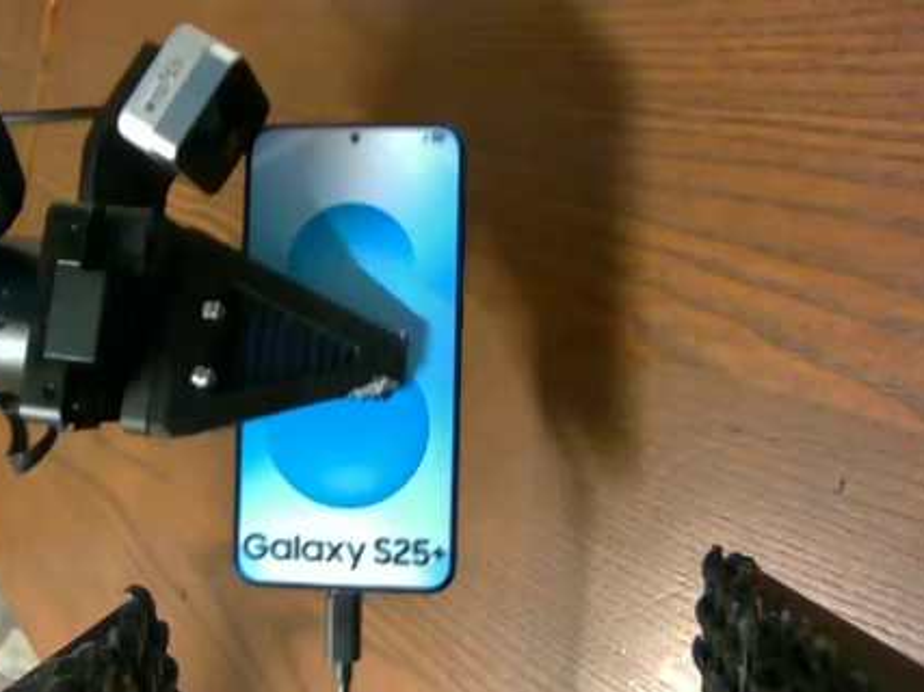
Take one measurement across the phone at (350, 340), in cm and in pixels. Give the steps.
True size: about 15.2 cm
Opposite edges: (344, 587), (356, 127)
Size in pixels = sqrt((356 - 344)^2 + (587 - 127)^2) = 460 px
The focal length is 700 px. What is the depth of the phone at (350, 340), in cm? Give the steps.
Depth = focal length * true size / size in pixels = 700 * 15.2 / 460 = 23.1 cm
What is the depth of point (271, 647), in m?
0.428
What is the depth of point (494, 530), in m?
0.315
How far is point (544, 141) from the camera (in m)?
0.308
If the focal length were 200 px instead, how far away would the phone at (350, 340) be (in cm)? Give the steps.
Depth = focal length * true size / size in pixels = 200 * 15.2 / 460 = 6.6 cm
